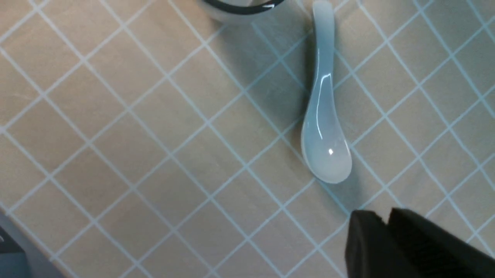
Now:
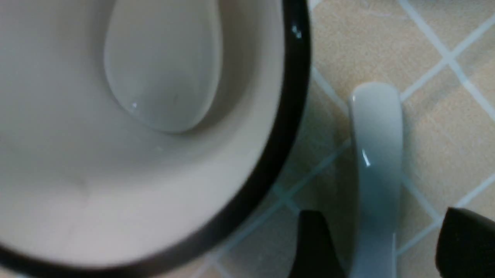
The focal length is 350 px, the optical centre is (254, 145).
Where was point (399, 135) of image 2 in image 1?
[334, 28]
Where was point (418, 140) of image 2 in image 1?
[342, 32]
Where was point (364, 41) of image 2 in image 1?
out of view
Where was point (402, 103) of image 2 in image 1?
[335, 14]
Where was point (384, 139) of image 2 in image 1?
[328, 30]
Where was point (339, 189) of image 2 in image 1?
[307, 55]
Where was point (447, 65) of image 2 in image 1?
out of view
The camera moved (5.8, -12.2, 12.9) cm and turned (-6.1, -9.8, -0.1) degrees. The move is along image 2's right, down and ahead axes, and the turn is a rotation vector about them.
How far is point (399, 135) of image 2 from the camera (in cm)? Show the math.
Match in image 1: (334, 28)
Lens distortion: small
With the camera's turn undone = (334, 28) rotated by (6.1, 9.8, 0.1) degrees = (406, -23)
Shift in y = -23 − 135 = -158 px
Pixels from centre = -23 − 145 = -168 px
Depth = (focal length × move down − pixels from centre × move ahead) ÷ shift = (350 × (-12.2) − (-168) × 12.9) ÷ (-158) = (-4270 − (-2167.2)) ÷ (-158) = -2102.8 ÷ (-158) = 13.3 cm
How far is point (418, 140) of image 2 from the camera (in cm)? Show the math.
Match in image 1: (342, 32)
Lens distortion: small
With the camera's turn undone = (342, 32) rotated by (6.1, 9.8, 0.1) degrees = (415, -19)
Shift in y = -19 − 140 = -159 px
Pixels from centre = -19 − 145 = -164 px
Depth = (focal length × move down − pixels from centre × move ahead) ÷ shift = (350 × (-12.2) − (-164) × 12.9) ÷ (-159) = (-4270 − (-2115.6)) ÷ (-159) = -2154.4 ÷ (-159) = 13.5 cm
